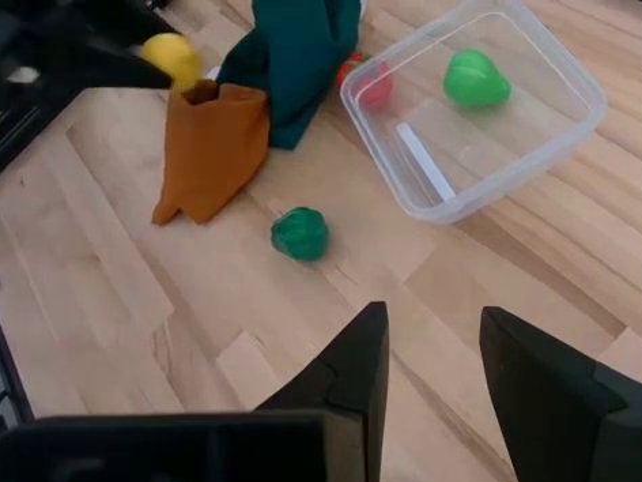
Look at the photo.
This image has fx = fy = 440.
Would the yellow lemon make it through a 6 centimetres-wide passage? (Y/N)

Y.

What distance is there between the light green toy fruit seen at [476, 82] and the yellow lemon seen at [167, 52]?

25.1 centimetres.

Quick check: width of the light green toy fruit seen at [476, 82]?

4.8 centimetres.

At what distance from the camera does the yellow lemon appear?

33.4 centimetres.

